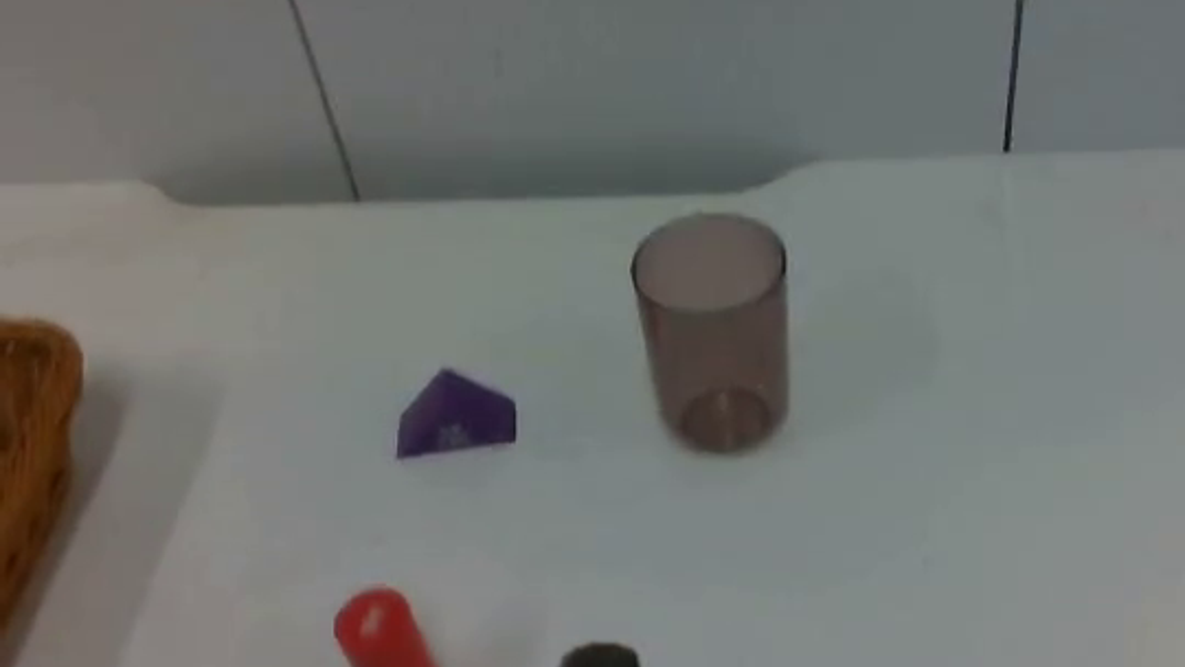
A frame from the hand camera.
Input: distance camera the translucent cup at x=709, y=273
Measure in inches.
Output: Roughly 24.4 inches
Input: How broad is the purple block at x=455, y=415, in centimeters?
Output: Roughly 5.3 centimeters
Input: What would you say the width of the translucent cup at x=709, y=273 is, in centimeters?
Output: Roughly 6.3 centimeters
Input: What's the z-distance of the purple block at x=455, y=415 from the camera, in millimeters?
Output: Roughly 641 millimeters
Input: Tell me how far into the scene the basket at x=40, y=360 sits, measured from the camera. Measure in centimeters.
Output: Roughly 63.7 centimeters
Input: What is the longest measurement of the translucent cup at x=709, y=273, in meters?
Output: Roughly 0.110 meters
